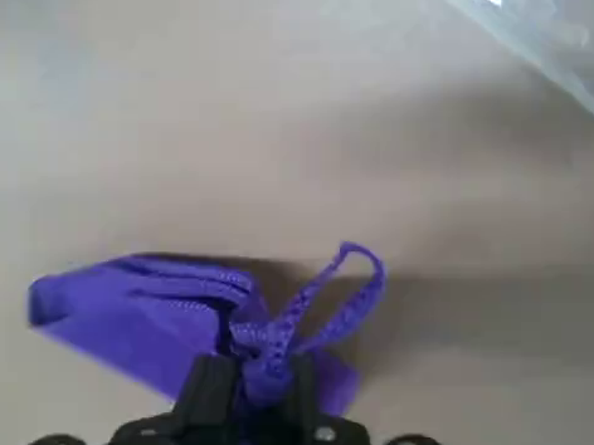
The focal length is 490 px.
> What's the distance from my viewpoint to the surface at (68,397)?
335 millimetres
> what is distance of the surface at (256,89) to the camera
212 millimetres
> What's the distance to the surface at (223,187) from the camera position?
234 millimetres
